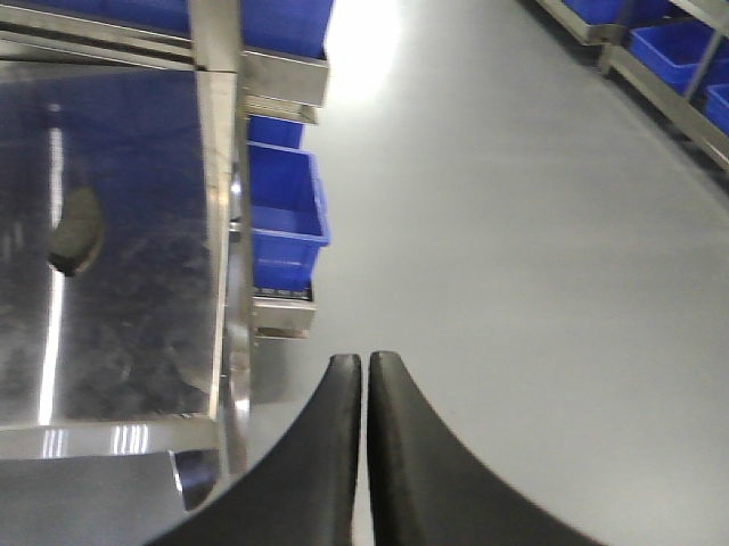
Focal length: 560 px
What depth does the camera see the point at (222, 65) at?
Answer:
approximately 0.78 m
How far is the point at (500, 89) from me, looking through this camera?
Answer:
approximately 2.78 m
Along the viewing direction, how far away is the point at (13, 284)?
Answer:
approximately 0.45 m
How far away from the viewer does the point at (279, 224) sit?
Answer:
approximately 1.45 m
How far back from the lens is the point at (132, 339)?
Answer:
approximately 0.43 m
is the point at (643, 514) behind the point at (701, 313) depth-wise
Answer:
nope
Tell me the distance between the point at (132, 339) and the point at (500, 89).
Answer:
approximately 2.65 m
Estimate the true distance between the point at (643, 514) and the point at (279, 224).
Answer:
approximately 1.07 m
